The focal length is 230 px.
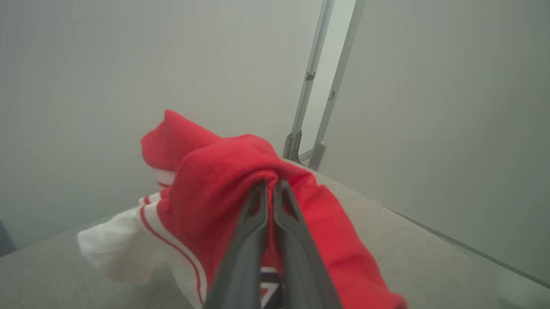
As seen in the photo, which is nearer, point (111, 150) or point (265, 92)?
point (111, 150)

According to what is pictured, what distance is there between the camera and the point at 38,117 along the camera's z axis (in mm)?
403

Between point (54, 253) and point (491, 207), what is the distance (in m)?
1.018

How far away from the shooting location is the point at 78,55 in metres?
0.412

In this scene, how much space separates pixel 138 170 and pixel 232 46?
42.1 cm

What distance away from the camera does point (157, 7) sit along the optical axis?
1.565 ft

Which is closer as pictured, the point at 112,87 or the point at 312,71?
the point at 112,87

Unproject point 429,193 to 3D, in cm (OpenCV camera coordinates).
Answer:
(53.1, 13.4, 80.4)

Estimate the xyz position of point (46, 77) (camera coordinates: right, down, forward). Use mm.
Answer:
(-399, -134, 389)

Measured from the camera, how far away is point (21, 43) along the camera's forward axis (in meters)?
0.347

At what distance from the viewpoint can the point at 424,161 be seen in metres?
0.791

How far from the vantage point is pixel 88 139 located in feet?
1.587

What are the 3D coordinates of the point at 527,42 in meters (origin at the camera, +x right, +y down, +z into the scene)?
(0.660, -0.294, 0.575)

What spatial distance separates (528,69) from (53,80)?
109.0cm

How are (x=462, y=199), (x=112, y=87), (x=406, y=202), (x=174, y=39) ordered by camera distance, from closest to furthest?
(x=112, y=87) < (x=174, y=39) < (x=462, y=199) < (x=406, y=202)

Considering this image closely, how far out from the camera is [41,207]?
46.6 cm

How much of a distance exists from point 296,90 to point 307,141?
0.229m

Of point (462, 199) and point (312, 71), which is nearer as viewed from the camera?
point (462, 199)

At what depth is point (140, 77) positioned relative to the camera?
1.677 feet

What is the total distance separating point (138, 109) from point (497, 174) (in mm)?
1003

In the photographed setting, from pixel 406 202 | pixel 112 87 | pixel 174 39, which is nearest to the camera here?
pixel 112 87

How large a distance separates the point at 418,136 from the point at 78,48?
92.8 cm

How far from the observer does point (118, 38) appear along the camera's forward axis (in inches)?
17.68
